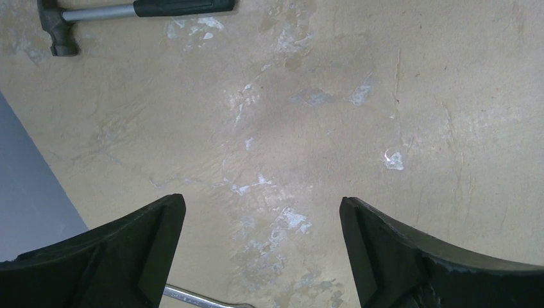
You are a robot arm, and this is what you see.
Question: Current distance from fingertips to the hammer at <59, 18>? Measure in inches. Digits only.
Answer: 9.5

